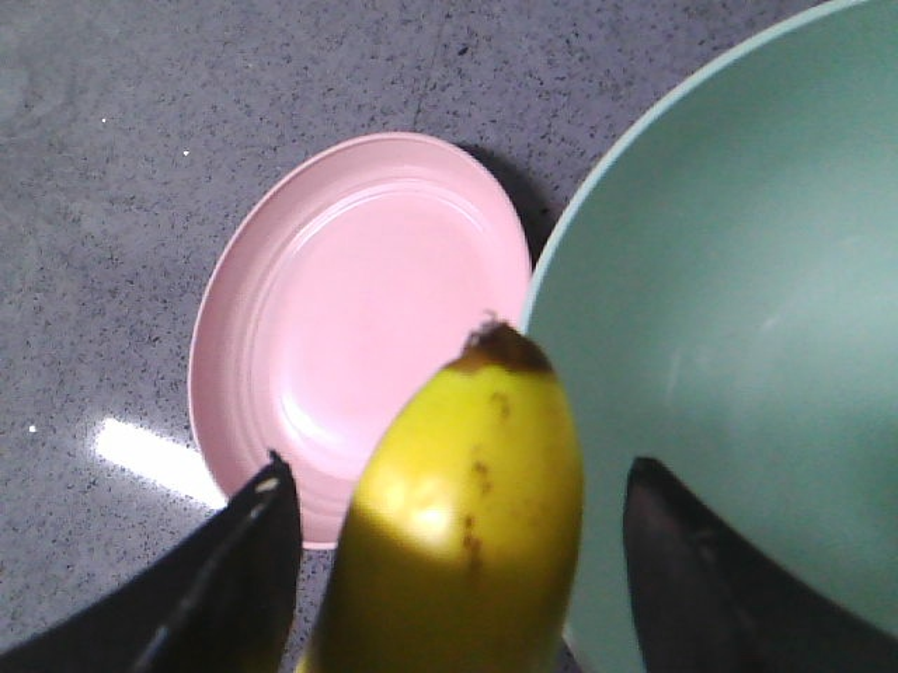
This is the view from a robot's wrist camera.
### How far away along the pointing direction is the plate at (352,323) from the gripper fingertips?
21.8 cm

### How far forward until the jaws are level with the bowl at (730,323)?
11.5 cm

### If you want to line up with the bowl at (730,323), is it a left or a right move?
right

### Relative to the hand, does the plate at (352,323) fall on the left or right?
left

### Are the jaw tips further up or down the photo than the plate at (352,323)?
down

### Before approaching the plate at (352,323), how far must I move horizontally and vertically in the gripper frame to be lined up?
left by 4.7 cm, down by 4.8 cm

